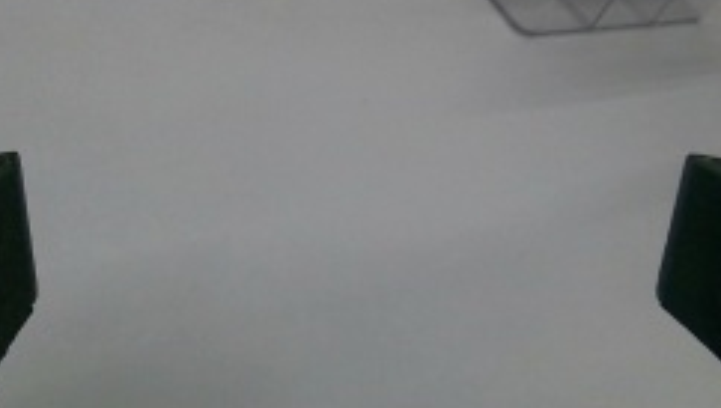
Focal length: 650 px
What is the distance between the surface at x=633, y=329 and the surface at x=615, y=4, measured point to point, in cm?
17.1 cm
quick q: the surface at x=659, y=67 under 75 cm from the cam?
Yes
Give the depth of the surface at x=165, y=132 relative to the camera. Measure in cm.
21.4 cm
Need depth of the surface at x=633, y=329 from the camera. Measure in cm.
22.1 cm
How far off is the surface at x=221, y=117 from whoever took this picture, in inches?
8.9 in
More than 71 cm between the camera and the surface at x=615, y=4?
No
